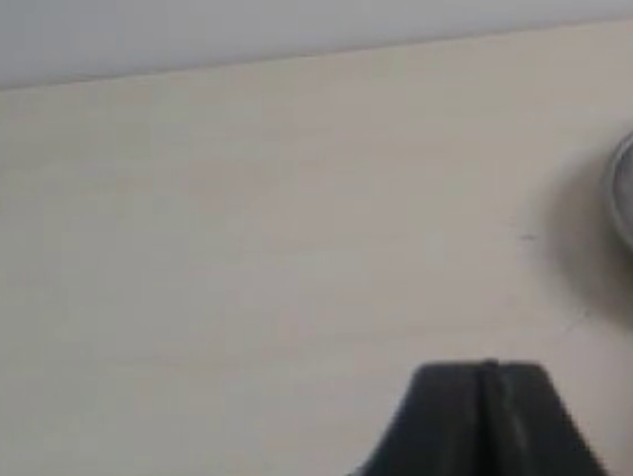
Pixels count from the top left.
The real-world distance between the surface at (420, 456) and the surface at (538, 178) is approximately 45.5cm.
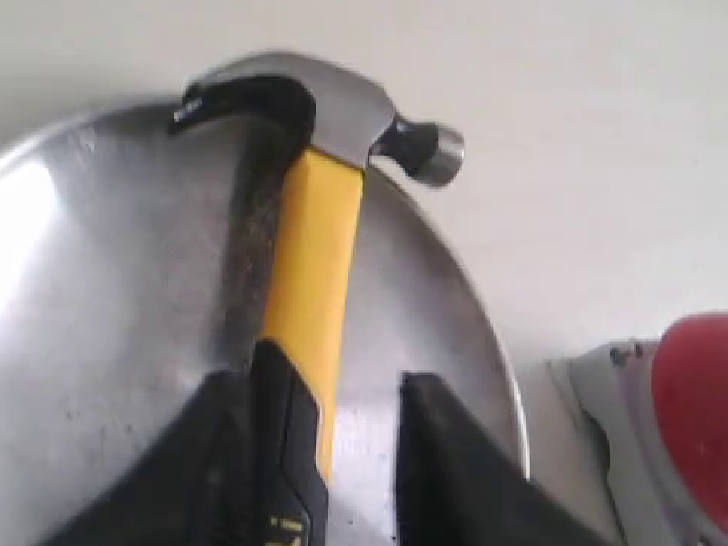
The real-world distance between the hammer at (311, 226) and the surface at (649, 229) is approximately 23.3cm.
